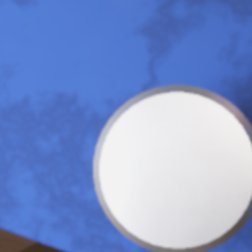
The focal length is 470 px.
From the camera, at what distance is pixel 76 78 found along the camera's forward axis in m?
0.324

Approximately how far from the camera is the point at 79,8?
326 mm

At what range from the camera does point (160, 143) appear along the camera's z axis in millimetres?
201

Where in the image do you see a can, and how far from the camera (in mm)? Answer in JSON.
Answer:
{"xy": [178, 170], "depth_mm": 199}

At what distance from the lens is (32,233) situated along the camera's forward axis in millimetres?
323
